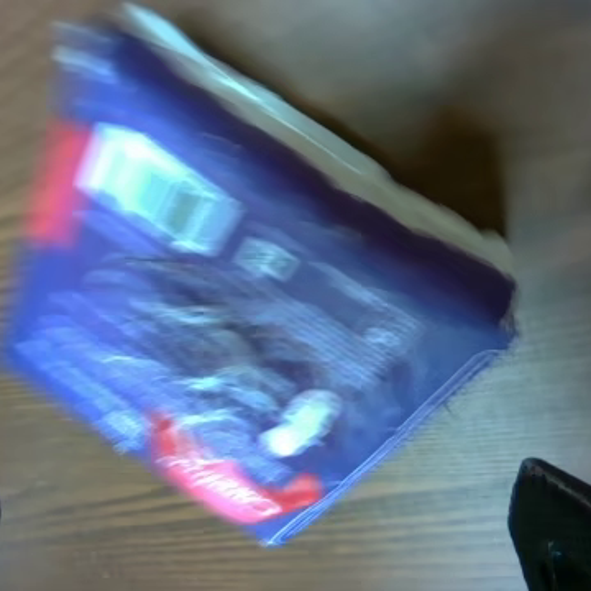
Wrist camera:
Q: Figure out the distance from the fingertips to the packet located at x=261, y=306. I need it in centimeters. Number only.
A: 5.1
